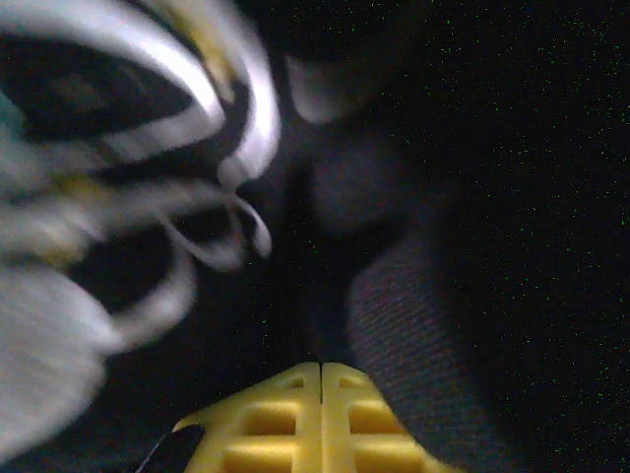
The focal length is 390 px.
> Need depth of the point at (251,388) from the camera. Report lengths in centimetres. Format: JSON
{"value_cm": 7.8}
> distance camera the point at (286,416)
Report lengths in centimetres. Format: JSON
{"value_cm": 7.1}
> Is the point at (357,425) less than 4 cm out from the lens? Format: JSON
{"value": false}
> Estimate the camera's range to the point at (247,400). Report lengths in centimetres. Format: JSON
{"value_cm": 7.3}
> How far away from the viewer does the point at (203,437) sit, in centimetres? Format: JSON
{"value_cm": 6.1}
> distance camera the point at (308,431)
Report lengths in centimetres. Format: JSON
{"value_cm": 6.2}
